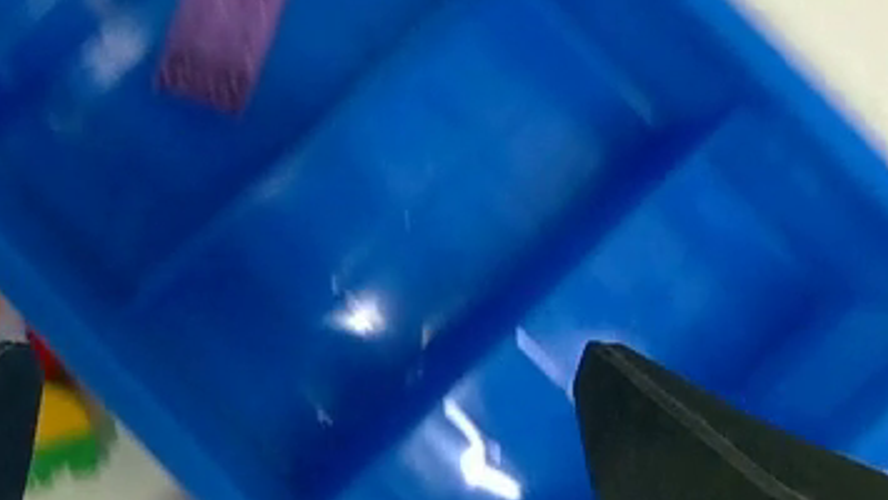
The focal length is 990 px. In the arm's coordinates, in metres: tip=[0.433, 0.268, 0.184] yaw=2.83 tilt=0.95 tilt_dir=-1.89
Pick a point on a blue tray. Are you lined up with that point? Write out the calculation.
Blue tray: at (581, 186)
Spot straight below the gripper: (304, 336)
Gap right in the image ≈ 0.097 m
Gap up in the image ≈ 0.051 m
Image right, in the arm's axes = (cos(yaw), sin(yaw)) = (cos(2.83), sin(2.83)) = (-0.952, 0.307)
Image up, in the arm's axes = (-sin(yaw), cos(yaw)) = (-0.307, -0.952)
Move = gap right × image right + gap up × image up = 0.097 × (-0.952, 0.307) + 0.051 × (-0.307, -0.952) = (-0.108, -0.019) m
Target = tip + move = (0.433, 0.268) + (-0.108, -0.019) = (0.325, 0.249) m
Distance to move = √((-0.108)² + (-0.019)²) = 0.110 m
Lined up (within 0.02 m)? 0.110 ≥ 0.02, so no
